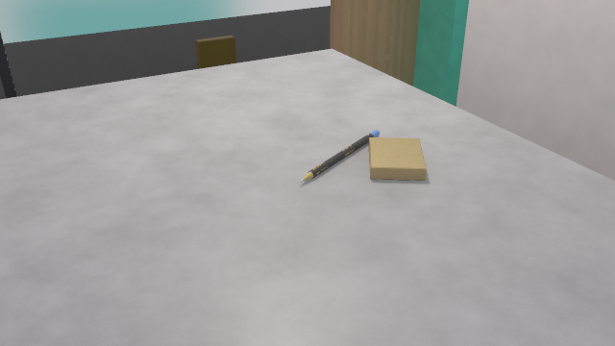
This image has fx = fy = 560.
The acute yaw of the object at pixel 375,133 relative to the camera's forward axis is 37°.
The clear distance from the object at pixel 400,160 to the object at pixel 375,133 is 6 millimeters.
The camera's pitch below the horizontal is 28°.
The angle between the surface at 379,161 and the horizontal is 0°.
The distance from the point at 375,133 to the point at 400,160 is 83 millimeters.
